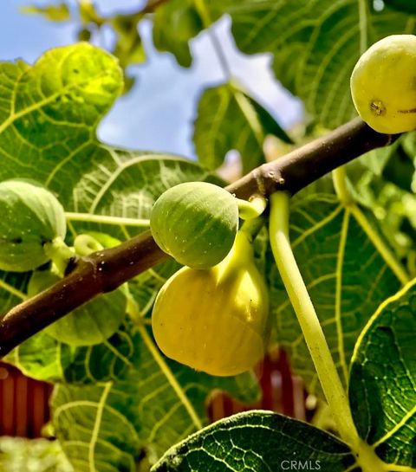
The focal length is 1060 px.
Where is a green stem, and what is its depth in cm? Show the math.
Position in the image: (309, 320)
Edges: (271, 197), (351, 446)
Apparent span = sqrt((351 - 271)^2 + (446 - 197)^2) = 262 px
Physical span: about 9.2 cm
Distance = focal length * physical span / apparent span = 1060 * 9.2 / 262 = 37.2 cm
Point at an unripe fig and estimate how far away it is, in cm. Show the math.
Position in the image: (214, 313)
Edges: (181, 362), (252, 249)
Apparent span = sqrt((252 - 181)^2 + (362 - 249)^2) = 133 px
Physical span: about 4.9 cm
Distance = focal length * physical span / apparent span = 1060 * 4.9 / 133 = 39.1 cm
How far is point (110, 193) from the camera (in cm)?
51.7
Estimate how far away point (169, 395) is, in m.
0.55
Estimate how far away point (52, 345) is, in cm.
49.7
